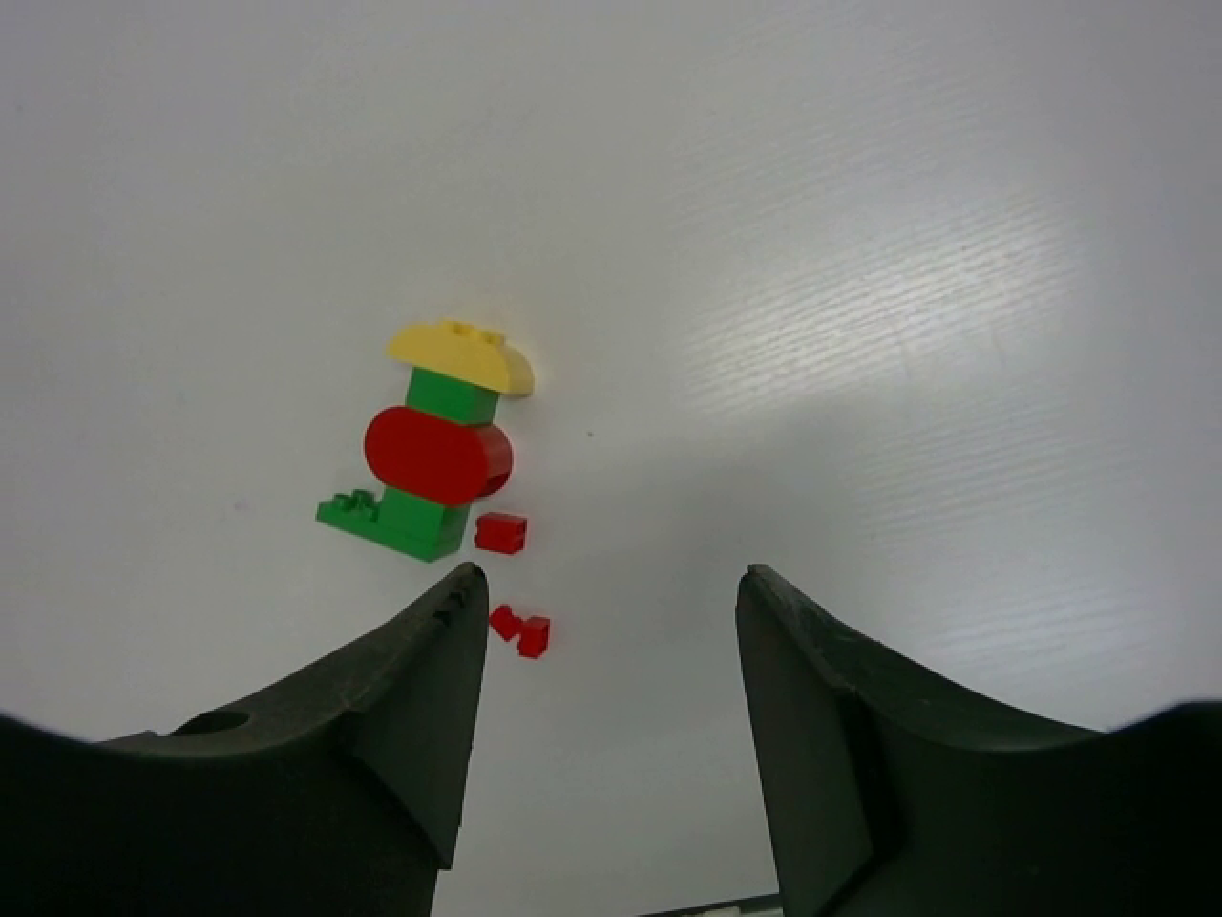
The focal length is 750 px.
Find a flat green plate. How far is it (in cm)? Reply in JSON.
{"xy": [377, 526], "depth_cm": 34.2}
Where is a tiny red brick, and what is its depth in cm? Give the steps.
Location: (499, 532)
Edges: (476, 529), (526, 536)
Apparent span = sqrt((526 - 476)^2 + (536 - 529)^2) = 50 px
True span: about 2.3 cm
Distance from the camera = focal length * true span / apparent span = 750 * 2.3 / 50 = 34.5 cm
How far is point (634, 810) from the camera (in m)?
0.362
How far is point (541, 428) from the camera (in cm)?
35.3
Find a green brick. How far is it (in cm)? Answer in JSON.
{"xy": [449, 396], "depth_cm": 32.8}
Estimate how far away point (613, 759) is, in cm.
36.1
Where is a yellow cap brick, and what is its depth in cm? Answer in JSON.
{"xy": [459, 352], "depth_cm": 32.4}
